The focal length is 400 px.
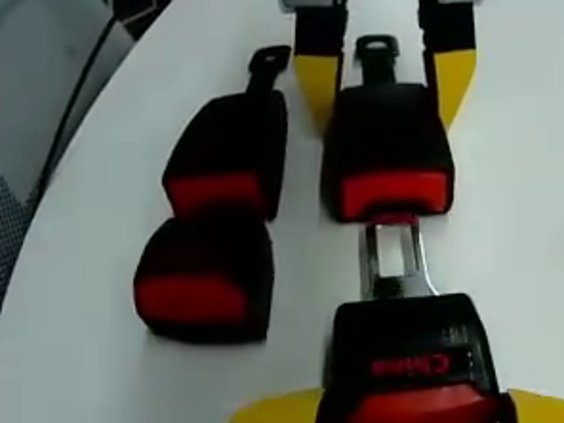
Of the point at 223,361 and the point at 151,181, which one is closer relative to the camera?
the point at 223,361

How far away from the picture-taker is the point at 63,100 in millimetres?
308

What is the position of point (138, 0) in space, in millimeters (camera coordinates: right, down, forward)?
(-730, -926, 1611)

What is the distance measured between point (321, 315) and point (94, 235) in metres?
0.140

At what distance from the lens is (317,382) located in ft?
0.459

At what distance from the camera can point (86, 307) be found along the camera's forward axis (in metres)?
0.186

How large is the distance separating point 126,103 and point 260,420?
10.68 inches

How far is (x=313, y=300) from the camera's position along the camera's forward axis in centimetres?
16.1

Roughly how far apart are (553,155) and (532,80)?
72 mm

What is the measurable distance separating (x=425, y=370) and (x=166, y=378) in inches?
4.19

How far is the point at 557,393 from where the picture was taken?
0.360 feet

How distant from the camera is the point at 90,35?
1.085 feet

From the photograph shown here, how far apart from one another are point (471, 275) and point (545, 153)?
0.287ft

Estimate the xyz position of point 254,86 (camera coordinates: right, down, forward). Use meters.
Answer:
(-0.021, -0.081, 0.258)

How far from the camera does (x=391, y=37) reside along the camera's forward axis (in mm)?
255

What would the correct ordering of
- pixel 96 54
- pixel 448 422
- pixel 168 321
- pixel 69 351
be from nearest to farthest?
pixel 448 422, pixel 168 321, pixel 69 351, pixel 96 54

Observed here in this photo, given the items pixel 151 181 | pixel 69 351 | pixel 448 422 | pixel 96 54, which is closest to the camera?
pixel 448 422

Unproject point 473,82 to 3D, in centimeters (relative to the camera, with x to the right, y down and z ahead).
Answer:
(11.7, -8.2, 22.3)

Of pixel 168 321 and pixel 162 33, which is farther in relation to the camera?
pixel 162 33

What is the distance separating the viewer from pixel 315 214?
187 millimetres

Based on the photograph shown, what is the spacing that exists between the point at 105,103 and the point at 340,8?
226 mm

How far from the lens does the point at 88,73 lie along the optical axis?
1.063ft
